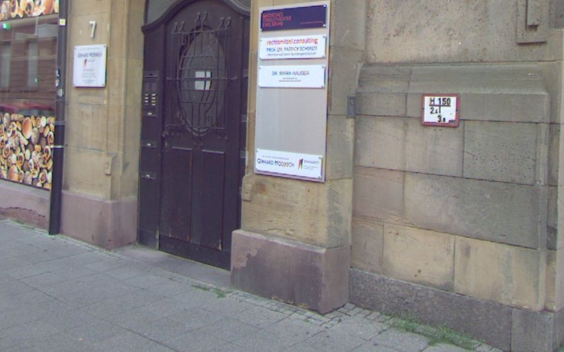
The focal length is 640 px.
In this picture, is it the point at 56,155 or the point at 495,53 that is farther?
the point at 56,155

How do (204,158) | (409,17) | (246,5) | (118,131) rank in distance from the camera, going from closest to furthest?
(409,17) < (246,5) < (204,158) < (118,131)

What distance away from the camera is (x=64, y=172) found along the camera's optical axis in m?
6.44

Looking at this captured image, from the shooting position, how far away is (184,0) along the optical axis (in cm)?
561

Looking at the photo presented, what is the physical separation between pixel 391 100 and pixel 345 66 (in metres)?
0.42

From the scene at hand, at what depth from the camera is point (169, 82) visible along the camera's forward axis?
19.2 feet

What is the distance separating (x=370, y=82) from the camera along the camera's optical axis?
4.51 m

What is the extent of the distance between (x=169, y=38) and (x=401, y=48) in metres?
2.32

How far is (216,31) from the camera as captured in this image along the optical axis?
5.38 m

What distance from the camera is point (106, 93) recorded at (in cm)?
599

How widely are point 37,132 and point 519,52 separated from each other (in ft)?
16.7

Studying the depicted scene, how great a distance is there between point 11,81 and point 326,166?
96.7 ft

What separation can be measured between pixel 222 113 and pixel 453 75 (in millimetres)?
2035

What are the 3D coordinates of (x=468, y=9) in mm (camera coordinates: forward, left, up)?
(4107, -1176, 1018)

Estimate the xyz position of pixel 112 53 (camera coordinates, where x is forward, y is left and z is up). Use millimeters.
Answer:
(5924, 1637, 1127)

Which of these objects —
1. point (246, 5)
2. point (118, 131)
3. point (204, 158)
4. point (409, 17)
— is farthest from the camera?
point (118, 131)

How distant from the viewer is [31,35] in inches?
309

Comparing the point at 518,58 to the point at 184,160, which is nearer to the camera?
the point at 518,58

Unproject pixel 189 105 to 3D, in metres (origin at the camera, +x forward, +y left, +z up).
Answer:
(6.89, 1.02, 0.73)

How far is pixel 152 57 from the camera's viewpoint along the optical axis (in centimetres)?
599

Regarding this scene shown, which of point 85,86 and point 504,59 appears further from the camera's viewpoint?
point 85,86

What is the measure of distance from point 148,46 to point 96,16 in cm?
61

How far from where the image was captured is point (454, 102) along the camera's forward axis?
411 cm
